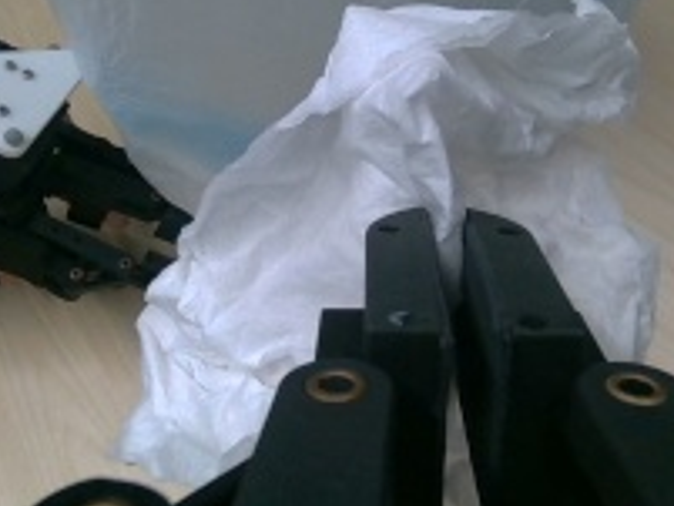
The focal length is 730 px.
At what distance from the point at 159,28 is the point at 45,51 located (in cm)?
13.0

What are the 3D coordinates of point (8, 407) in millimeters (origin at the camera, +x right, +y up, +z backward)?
(-162, -76, -372)

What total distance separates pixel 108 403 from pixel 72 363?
0.110 ft

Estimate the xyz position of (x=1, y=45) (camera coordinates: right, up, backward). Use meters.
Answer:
(-0.141, 0.088, -0.308)

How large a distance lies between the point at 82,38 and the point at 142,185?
145mm

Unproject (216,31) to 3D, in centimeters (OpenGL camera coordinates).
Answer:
(-3.1, 5.7, -18.6)

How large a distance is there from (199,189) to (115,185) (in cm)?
11.3

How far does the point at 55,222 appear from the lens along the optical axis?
0.330 meters

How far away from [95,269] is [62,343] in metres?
0.077

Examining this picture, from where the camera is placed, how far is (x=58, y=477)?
34.8 centimetres

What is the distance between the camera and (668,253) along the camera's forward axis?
352 millimetres

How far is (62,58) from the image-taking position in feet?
0.980

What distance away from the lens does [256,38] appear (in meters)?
0.186

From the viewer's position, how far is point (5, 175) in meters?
0.308

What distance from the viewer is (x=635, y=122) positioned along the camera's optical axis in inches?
15.64

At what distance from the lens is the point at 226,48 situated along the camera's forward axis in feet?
0.626

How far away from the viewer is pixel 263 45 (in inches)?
7.38
